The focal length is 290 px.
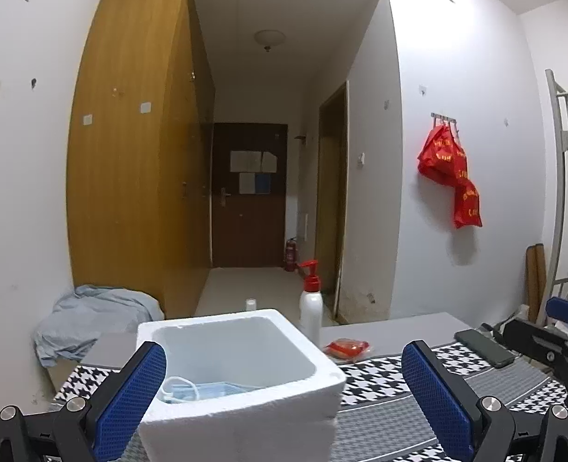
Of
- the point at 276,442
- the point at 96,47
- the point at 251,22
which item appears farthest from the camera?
the point at 251,22

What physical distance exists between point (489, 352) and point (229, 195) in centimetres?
372.2

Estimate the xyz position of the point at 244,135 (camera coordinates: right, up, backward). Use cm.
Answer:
(-54.9, 134.5, -382.9)

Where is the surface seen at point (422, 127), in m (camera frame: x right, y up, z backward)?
(0.776, 0.601, -1.417)

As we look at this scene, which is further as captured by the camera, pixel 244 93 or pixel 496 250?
pixel 244 93

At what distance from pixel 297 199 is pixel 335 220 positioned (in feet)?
3.795

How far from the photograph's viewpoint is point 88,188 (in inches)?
50.59

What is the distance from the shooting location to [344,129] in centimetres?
227.8

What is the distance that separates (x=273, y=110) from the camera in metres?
3.835

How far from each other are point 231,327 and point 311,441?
6.69 inches

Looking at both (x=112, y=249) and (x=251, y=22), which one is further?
(x=251, y=22)

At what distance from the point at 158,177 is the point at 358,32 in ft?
6.070

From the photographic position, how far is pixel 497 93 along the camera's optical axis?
1.473 meters

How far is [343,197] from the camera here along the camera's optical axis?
232.9 centimetres

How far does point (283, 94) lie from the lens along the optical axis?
381.9 centimetres

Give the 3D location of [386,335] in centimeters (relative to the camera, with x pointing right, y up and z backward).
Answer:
(24.0, -24.0, -60.5)

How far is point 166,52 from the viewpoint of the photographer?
1258mm

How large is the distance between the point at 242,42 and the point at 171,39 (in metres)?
1.359

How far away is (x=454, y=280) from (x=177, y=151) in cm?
198.2

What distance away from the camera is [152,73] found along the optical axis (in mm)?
1263

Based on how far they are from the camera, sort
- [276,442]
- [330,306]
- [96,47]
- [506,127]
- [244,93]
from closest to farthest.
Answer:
[276,442] → [96,47] → [506,127] → [330,306] → [244,93]

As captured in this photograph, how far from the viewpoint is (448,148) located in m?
1.338

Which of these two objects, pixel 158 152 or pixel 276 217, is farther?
pixel 276 217
